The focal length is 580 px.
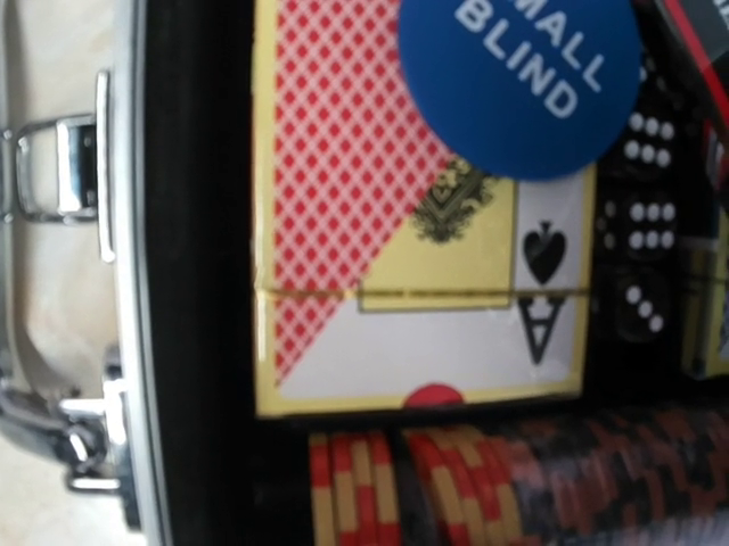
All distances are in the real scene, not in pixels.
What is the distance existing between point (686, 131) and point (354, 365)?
0.085 m

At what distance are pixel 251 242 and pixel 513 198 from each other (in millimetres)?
47

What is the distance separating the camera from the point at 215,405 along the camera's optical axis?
0.094 metres

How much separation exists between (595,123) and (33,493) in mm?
142

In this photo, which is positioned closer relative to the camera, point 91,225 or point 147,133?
point 147,133

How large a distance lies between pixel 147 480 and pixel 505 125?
0.085 meters

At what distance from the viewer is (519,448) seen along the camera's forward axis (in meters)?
0.104

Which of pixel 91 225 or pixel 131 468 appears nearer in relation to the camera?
pixel 131 468

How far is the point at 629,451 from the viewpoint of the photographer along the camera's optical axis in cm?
10.5

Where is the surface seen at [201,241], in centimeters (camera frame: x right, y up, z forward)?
(-2.4, 0.5, 8.5)

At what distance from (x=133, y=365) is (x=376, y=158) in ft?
0.170

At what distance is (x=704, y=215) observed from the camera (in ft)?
0.384

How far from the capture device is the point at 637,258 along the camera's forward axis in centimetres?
11.7

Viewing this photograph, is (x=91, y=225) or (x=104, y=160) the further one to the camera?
(x=91, y=225)

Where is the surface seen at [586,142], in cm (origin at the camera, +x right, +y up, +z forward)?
(4.1, 2.4, 10.1)

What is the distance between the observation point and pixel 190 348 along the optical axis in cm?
8.8

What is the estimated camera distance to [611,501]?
9.9cm

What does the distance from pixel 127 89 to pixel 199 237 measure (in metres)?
0.025

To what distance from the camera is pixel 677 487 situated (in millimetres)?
102

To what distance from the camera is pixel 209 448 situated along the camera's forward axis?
0.093m

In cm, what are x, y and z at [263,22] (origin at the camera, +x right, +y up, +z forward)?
(-1.6, 4.1, 9.1)
